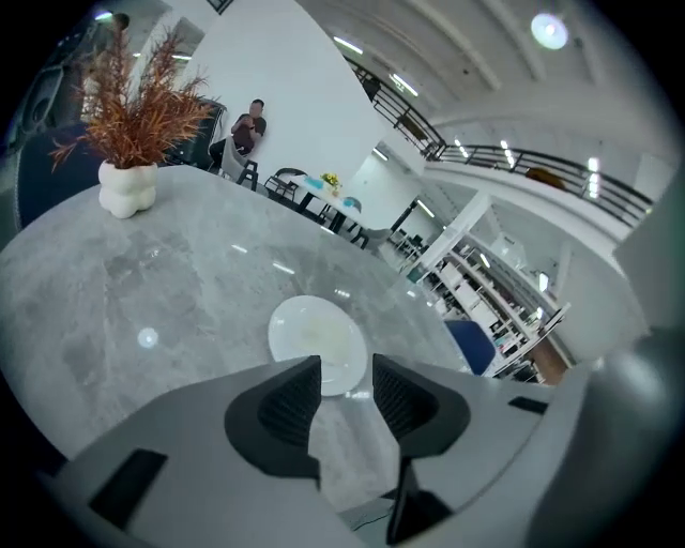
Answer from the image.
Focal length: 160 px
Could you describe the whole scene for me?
A robot gripper reaches over a grey, marble-look table in a bright, spacious room with white walls and an upper level behind railings. Nearby are a white dish and a white vase of reddish-orange dried stems. In the background, a person sits on a chair near another table, with shelves and more furniture further back.

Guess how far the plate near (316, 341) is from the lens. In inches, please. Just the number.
8.5

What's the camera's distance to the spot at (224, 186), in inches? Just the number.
14.8

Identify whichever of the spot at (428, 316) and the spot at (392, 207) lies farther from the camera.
spot at (392, 207)

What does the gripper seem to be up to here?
It seems to be reaching toward the white dish on the table, perhaps to pick it up.

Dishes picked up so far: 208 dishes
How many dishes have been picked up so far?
So far, 208 dishes have been picked up.

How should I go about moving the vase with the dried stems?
Hold the white base, keep it upright

